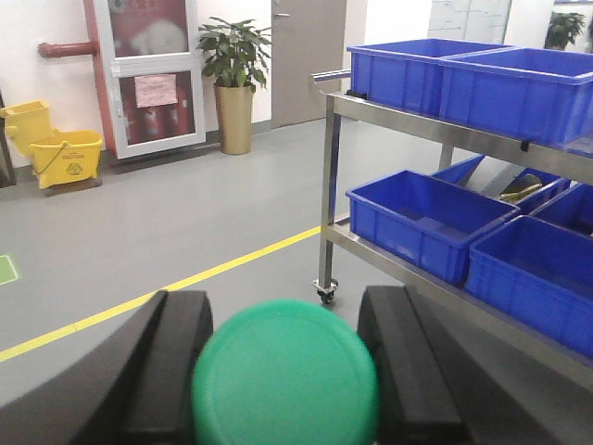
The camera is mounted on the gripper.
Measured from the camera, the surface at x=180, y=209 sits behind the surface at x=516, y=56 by 1.30 m.
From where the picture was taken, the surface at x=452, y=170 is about 1.86 m away.
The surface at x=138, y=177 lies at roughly 3.19 m from the camera.
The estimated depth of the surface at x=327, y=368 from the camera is 0.09 m.
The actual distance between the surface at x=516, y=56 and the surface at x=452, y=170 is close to 0.53 m.
